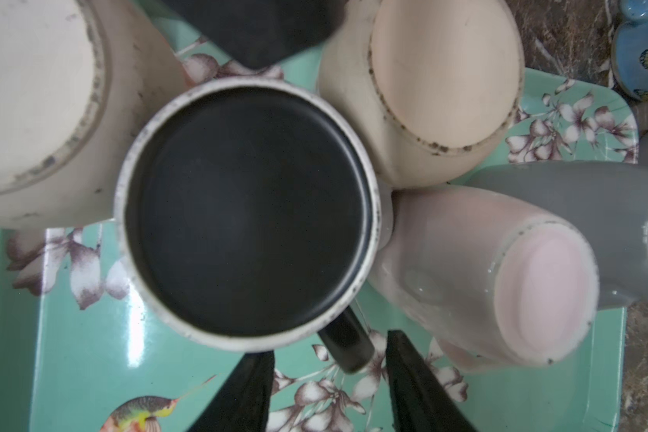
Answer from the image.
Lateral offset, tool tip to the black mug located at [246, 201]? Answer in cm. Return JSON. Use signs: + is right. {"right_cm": -2.6}
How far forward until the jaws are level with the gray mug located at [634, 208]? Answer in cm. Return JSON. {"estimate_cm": 4.0}
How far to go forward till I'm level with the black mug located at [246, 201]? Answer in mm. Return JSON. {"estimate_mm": 9}
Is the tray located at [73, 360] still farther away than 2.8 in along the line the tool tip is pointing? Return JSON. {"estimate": false}
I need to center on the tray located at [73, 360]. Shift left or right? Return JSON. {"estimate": "left"}
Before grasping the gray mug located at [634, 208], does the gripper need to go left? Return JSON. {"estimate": false}
